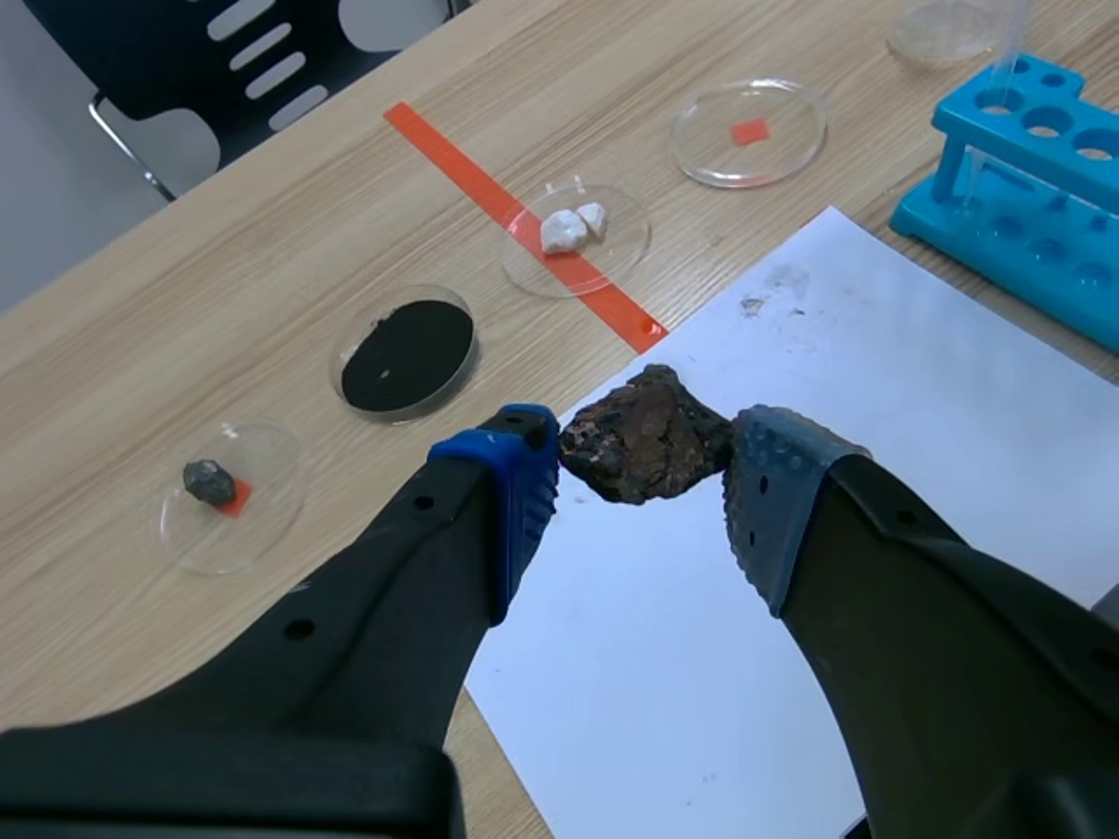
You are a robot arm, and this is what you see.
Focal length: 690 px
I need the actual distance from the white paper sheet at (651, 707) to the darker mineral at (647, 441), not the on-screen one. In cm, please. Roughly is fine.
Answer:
17 cm
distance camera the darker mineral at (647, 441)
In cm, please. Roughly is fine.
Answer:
14 cm
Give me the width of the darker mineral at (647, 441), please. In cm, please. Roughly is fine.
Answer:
3 cm
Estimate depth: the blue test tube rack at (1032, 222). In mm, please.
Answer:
325 mm
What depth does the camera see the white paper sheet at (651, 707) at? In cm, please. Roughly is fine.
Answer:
27 cm
